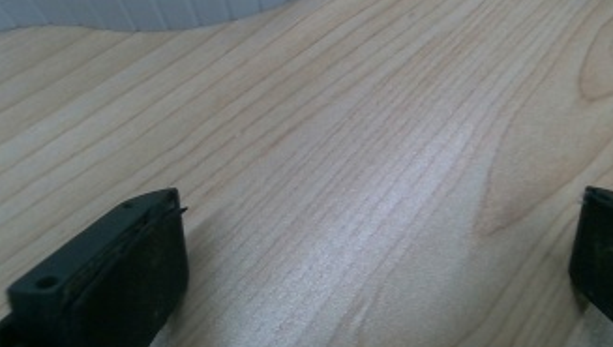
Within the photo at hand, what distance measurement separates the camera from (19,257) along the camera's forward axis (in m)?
0.103

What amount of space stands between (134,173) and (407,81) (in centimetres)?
8.2

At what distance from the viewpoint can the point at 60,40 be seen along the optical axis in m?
0.138

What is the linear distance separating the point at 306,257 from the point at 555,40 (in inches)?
4.17

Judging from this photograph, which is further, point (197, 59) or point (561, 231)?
point (197, 59)

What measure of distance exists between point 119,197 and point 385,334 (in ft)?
0.247

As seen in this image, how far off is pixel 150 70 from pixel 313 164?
61 millimetres

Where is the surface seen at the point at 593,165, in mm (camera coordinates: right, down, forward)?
(78, -2, 104)

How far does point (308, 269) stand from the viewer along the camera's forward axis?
0.317 feet

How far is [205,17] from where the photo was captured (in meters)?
0.134

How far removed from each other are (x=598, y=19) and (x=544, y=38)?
22mm

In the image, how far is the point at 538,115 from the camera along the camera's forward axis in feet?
0.370

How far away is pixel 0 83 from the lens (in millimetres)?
130

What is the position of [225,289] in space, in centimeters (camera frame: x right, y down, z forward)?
(-1.9, 2.7, 9.6)

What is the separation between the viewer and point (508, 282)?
0.092 m

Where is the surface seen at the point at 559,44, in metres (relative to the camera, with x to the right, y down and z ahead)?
(0.081, -0.042, 0.125)

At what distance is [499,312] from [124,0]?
0.447ft

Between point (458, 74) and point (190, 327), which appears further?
point (458, 74)

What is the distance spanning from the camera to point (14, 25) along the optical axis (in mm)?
139

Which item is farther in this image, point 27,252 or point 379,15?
point 379,15

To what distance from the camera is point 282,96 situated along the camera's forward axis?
0.122 m
